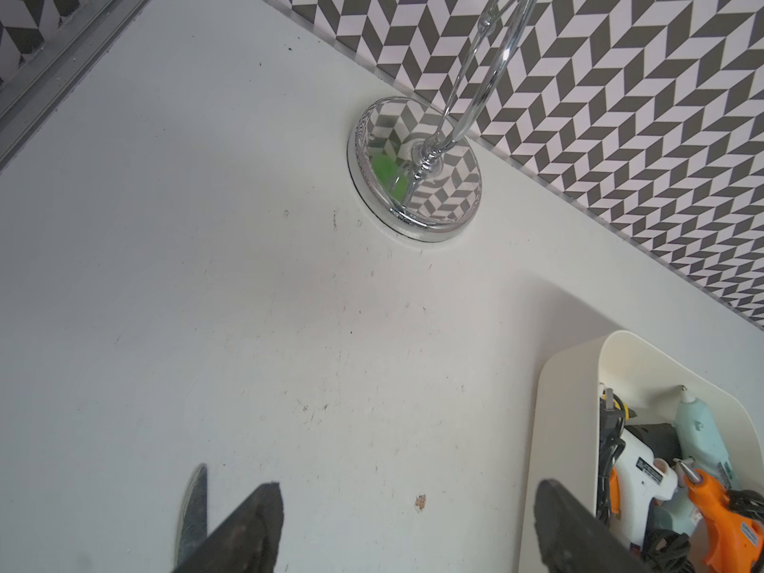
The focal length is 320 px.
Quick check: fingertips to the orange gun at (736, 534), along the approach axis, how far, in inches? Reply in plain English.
Something like 4.0 inches.
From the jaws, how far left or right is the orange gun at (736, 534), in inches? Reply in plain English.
It comes to 12.4 inches right.
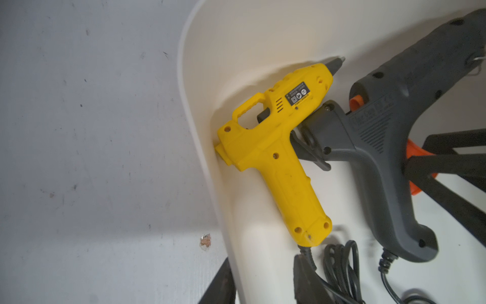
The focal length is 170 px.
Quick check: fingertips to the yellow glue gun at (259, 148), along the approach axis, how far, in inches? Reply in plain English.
Something like 2.1 inches.
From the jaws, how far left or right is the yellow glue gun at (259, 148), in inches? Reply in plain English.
It comes to 0.3 inches right.
